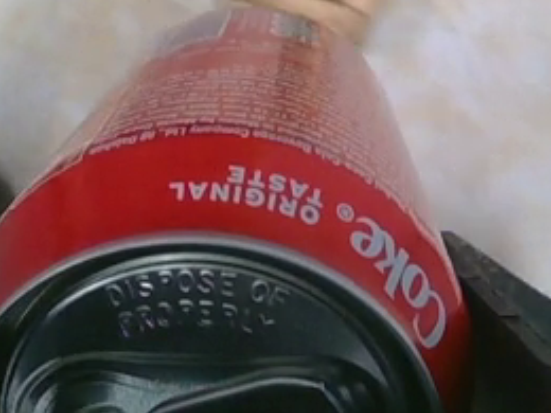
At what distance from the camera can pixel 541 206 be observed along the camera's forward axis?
453mm

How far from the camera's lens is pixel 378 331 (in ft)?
0.303

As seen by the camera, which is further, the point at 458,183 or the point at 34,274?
the point at 458,183

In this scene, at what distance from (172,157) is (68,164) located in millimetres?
14

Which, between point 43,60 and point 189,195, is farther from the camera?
point 43,60

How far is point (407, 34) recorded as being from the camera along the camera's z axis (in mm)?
460

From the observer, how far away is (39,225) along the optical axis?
95mm

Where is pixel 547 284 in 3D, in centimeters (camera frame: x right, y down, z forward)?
(14.5, 4.1, 45.3)

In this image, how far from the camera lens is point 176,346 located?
0.091 m

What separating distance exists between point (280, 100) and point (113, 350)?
4.2cm

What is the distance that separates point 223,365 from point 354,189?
25mm

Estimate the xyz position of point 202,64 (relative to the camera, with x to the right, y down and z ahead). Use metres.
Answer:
(-0.011, -0.022, 0.128)

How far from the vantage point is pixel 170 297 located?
0.089 m

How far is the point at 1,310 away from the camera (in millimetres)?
91

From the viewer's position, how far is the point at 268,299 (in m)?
0.089

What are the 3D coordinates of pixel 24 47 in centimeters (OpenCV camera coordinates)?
(-14.9, -9.4, 48.1)

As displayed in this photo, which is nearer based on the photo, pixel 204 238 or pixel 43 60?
pixel 204 238

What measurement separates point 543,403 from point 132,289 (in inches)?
1.71

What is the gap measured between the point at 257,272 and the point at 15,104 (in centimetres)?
42.7

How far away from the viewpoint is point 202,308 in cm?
8.9
